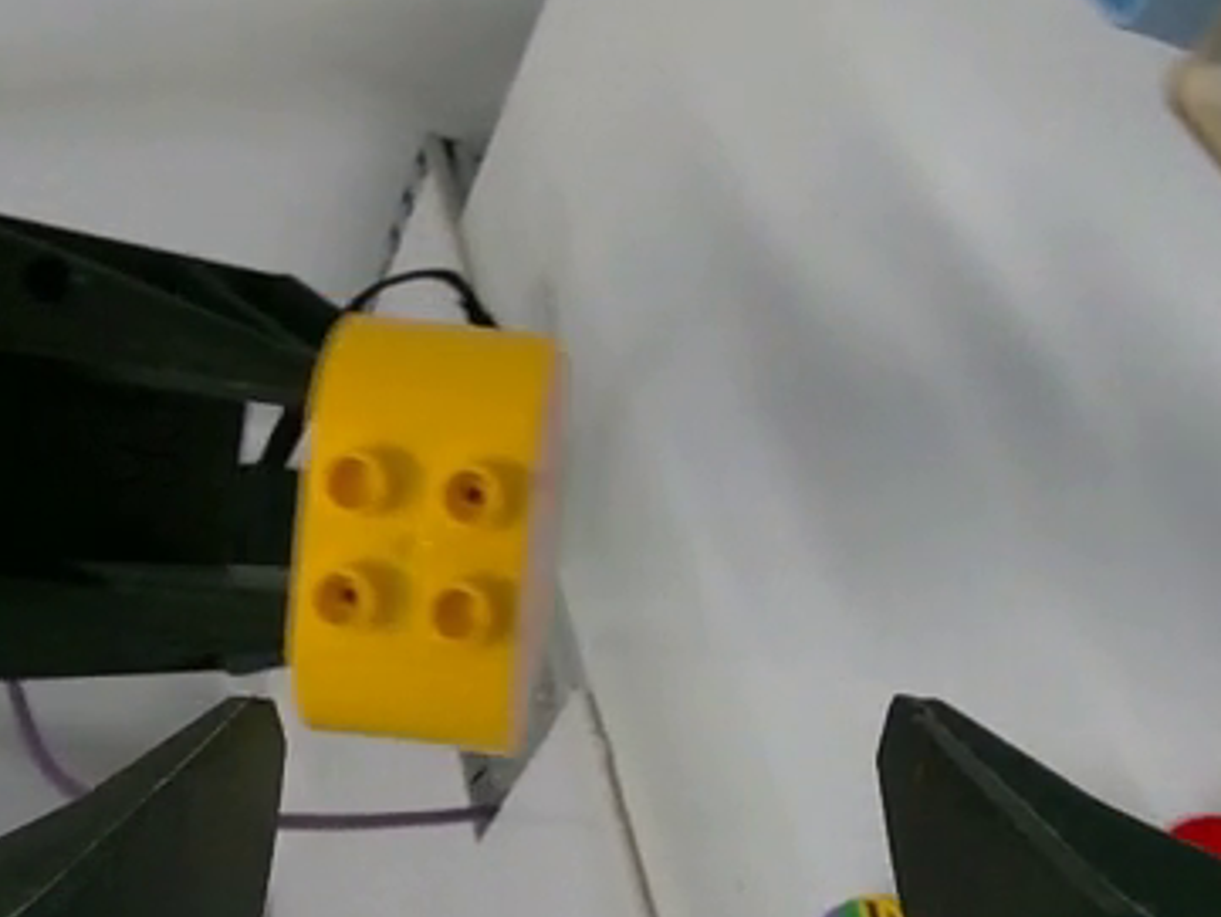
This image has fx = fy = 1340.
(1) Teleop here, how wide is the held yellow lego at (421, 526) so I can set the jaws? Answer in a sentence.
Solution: The real width of the held yellow lego at (421, 526) is roughly 3.5 centimeters.
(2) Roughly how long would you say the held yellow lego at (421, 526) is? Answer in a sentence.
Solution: A ruler laid along the held yellow lego at (421, 526) would read about 5.6 centimeters.
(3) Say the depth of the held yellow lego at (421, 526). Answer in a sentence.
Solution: The estimated depth of the held yellow lego at (421, 526) from the camera is 17.5 centimeters.
